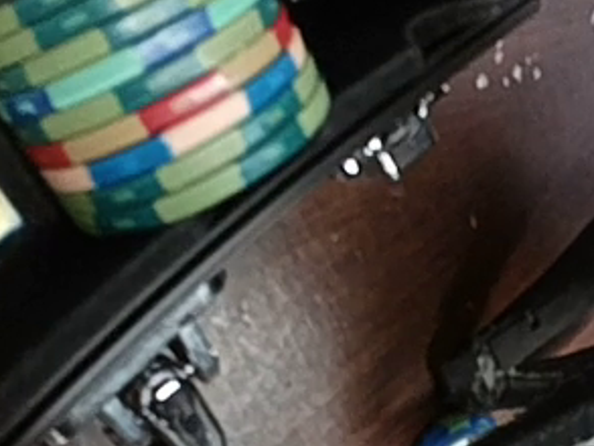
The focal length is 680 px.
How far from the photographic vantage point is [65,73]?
0.074 metres

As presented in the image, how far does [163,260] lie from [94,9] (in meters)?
0.029

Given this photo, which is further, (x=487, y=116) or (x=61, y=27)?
(x=487, y=116)

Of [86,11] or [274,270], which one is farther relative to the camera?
[274,270]

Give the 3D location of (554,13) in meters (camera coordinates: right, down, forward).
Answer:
(0.071, -0.063, 0.183)

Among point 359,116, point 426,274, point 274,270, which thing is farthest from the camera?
point 426,274

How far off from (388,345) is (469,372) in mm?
20

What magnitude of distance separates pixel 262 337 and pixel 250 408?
0.014m

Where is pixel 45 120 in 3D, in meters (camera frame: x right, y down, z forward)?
(-0.029, -0.012, 0.076)

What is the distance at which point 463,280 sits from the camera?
0.527 feet

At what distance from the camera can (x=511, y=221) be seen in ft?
0.561

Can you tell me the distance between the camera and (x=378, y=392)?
0.477 ft

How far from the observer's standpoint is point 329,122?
0.299 feet

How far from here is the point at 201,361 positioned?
95 mm

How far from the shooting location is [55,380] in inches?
2.89

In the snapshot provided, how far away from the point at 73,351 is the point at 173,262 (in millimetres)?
15

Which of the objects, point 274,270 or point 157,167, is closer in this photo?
point 157,167

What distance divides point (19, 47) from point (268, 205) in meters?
0.037

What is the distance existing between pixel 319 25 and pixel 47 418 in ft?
0.253

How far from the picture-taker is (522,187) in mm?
174

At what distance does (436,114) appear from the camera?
0.514ft

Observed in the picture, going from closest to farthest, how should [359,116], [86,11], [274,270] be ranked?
[86,11], [359,116], [274,270]

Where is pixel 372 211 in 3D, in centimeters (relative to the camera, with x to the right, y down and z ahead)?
(1.6, -0.2, 14.6)
